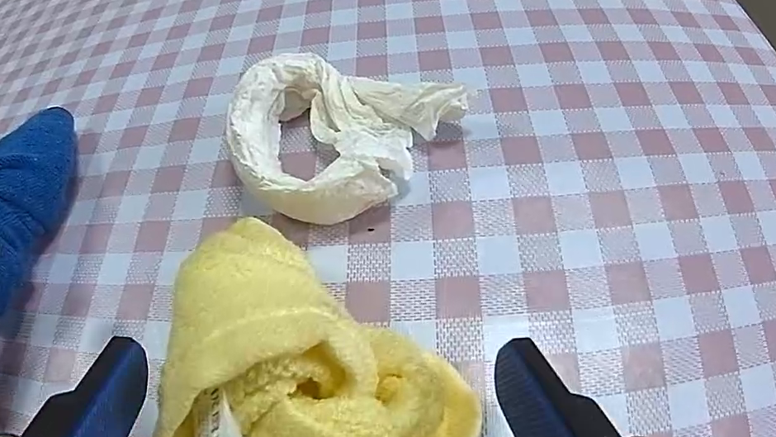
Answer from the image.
In the real world, how wide is the white tissue (centimeters)? -> 6.5 cm
Give me the direct distance from the yellow cloth @ x=347, y=417 to the white tissue @ x=366, y=119. Answer in centimeters. -> 12.2 cm
